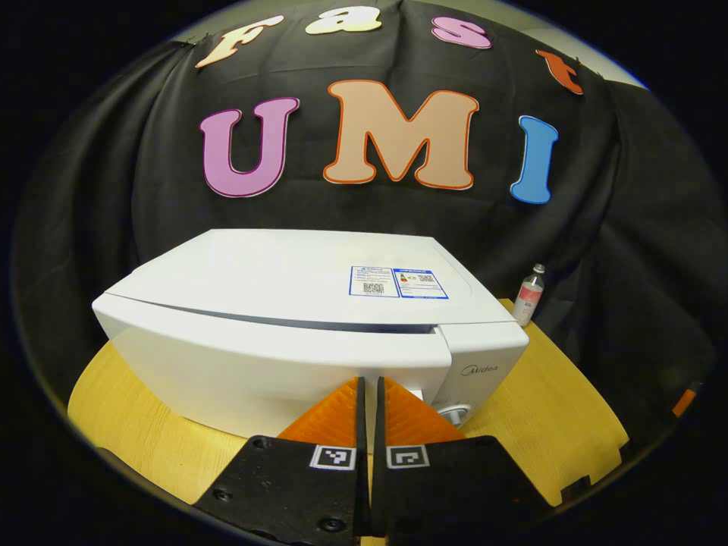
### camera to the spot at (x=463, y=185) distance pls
19.5 inches

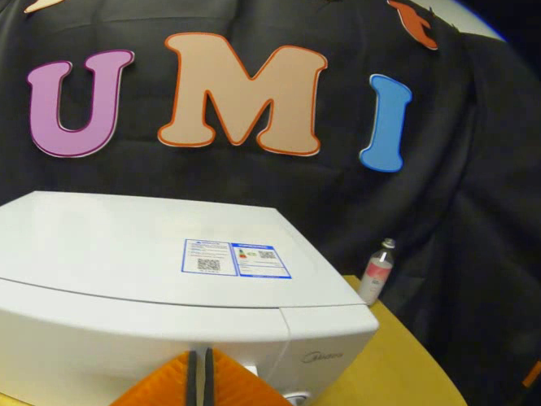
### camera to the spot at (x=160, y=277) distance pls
6.1 inches

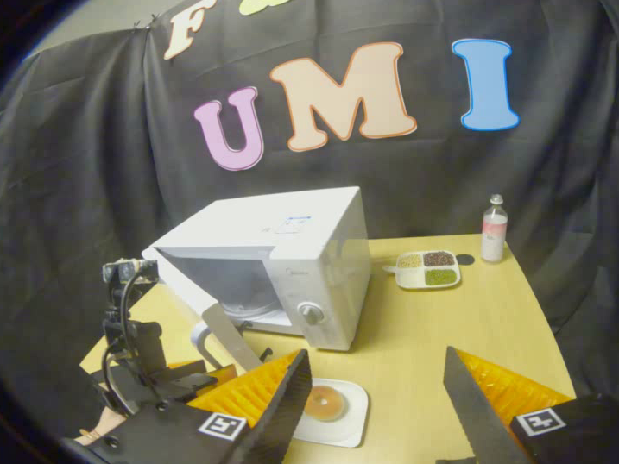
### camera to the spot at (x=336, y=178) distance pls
31.0 inches

